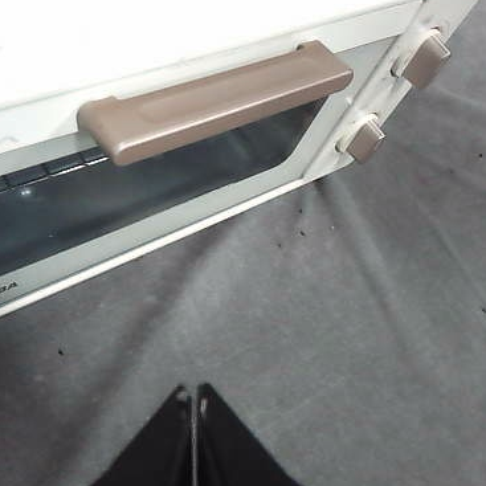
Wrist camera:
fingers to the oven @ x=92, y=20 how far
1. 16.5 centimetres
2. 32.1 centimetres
1
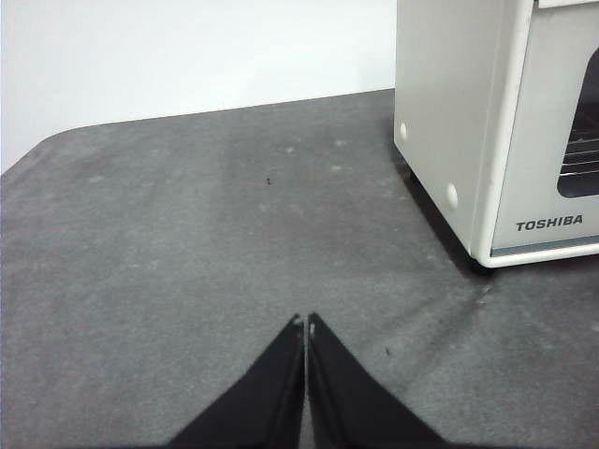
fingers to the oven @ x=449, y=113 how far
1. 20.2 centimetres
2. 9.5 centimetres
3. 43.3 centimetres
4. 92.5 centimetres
1
